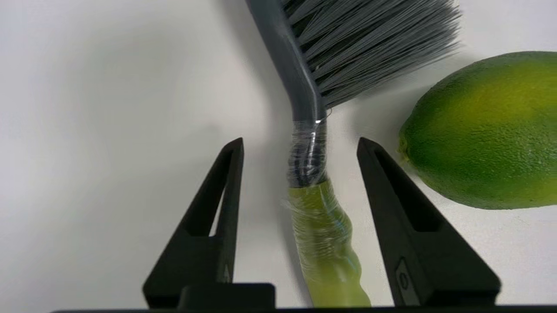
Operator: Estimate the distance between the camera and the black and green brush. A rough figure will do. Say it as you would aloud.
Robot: fifteen centimetres
